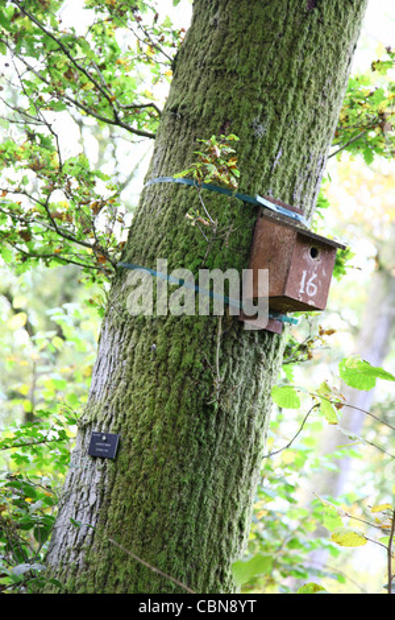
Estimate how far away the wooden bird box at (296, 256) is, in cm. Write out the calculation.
Edges: (277, 201), (277, 313)
Real span ~ 27.4 cm
Apparent span = 313 - 201 = 112 px
Focal length ~ 3020 px
Distance from the camera = focal length * real span / apparent span = 3020 * 27.4 / 112 = 738.8 cm
